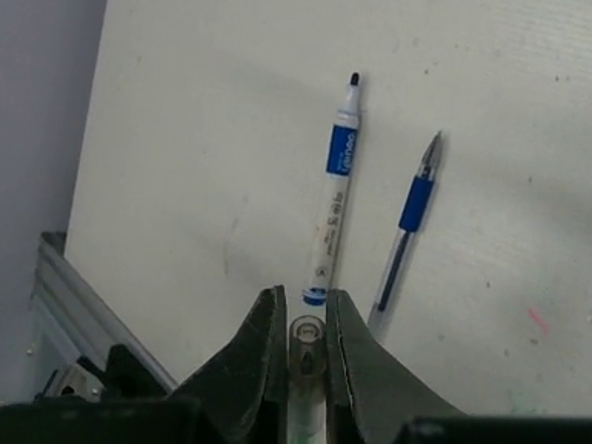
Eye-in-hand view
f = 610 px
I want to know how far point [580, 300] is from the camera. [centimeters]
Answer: The camera is 26.0 centimeters from point [580, 300].
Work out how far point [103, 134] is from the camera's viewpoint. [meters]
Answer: Close to 0.572 meters.
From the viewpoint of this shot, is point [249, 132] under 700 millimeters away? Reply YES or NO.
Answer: YES
